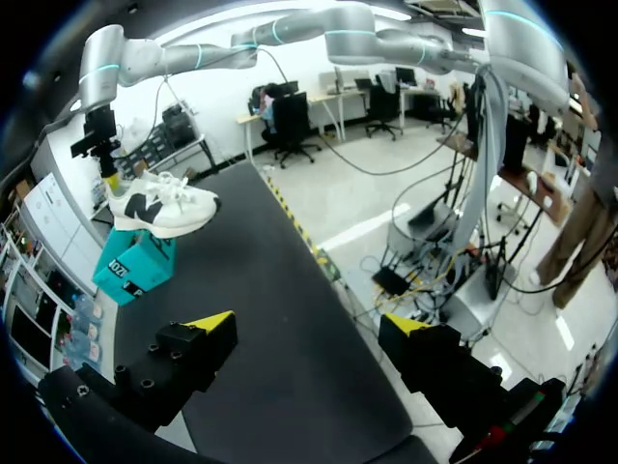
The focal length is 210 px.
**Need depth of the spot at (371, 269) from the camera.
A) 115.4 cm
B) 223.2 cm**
A)

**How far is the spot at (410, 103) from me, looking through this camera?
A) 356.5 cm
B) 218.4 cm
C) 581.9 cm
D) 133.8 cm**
A)

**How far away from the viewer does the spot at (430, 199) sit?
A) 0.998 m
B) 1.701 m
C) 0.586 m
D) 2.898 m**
B)

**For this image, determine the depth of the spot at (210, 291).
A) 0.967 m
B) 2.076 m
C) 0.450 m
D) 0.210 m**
C)

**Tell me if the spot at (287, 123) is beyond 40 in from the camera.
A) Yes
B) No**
A)

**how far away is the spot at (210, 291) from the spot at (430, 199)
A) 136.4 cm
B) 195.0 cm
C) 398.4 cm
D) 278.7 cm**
B)

